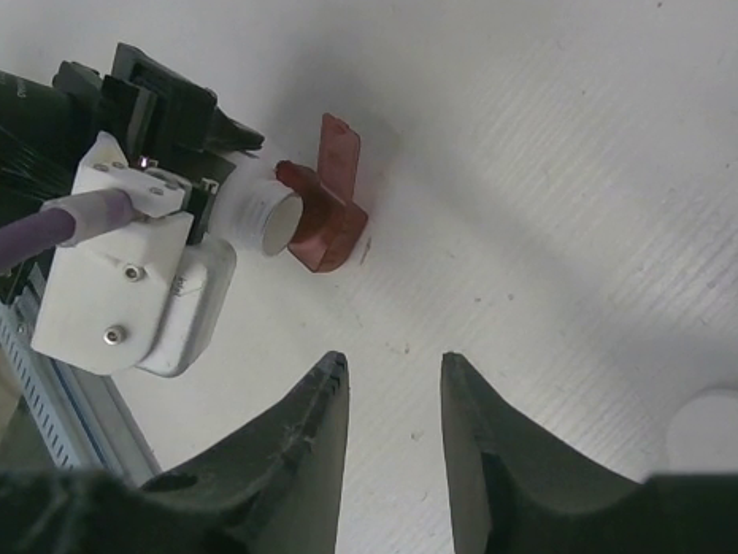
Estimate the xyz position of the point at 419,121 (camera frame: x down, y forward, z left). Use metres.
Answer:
(-0.077, 0.308, -0.026)

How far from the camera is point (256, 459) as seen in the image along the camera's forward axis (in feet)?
0.28

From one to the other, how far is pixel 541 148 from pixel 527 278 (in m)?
0.06

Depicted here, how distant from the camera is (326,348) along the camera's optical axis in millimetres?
345

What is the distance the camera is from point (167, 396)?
0.43m

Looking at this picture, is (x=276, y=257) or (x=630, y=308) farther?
(x=276, y=257)

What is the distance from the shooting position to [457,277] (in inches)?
11.59

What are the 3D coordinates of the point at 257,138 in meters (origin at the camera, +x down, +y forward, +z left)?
(-0.071, 0.325, 0.057)

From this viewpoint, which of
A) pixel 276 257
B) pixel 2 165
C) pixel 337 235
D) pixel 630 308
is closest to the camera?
pixel 2 165

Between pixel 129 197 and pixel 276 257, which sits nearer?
pixel 129 197

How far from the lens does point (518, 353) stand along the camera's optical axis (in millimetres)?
274

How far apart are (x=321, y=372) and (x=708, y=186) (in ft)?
0.59

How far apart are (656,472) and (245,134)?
9.39 inches

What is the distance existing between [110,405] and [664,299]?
41.2 centimetres

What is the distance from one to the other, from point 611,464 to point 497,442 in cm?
18.6

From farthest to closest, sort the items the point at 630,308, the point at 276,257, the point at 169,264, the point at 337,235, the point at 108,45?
the point at 108,45 > the point at 276,257 > the point at 337,235 > the point at 630,308 > the point at 169,264

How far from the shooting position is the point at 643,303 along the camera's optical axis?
241mm

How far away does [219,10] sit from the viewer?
1.327ft

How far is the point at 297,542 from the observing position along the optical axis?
7.6 cm

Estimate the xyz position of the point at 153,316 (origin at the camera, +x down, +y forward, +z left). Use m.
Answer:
(0.011, 0.176, 0.060)

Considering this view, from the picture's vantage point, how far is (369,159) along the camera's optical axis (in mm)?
328

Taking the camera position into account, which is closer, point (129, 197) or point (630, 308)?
point (129, 197)

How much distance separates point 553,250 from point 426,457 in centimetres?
12.1
